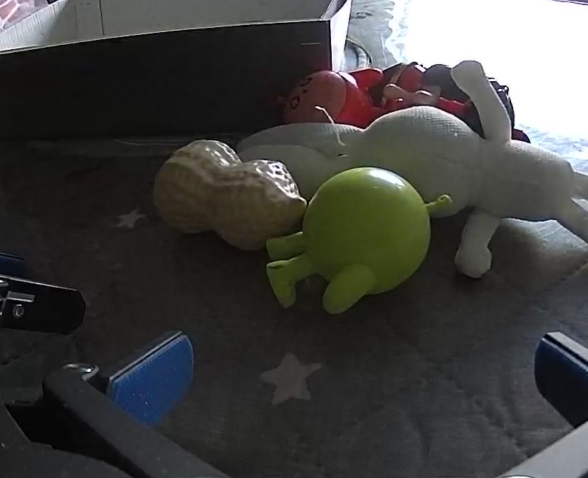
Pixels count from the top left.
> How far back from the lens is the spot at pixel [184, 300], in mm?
219 mm
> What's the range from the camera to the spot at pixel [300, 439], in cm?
16.5 cm
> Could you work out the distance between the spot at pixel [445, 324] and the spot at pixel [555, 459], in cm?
13.8 cm
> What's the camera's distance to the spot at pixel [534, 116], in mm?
329 mm
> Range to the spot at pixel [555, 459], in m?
0.061 m
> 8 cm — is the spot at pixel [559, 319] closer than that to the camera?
no
